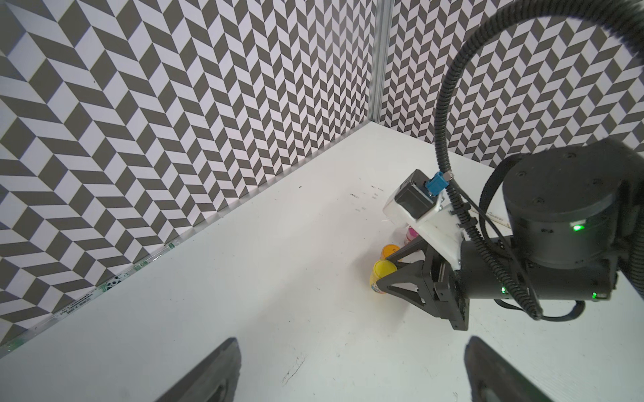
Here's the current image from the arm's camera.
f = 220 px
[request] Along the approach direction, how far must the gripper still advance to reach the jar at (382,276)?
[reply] Something like 181 mm.
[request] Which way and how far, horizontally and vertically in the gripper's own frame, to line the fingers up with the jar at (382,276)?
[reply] The in-plane displacement from the gripper axis to the jar at (382,276) amounts to 57 mm to the right and 122 mm down.
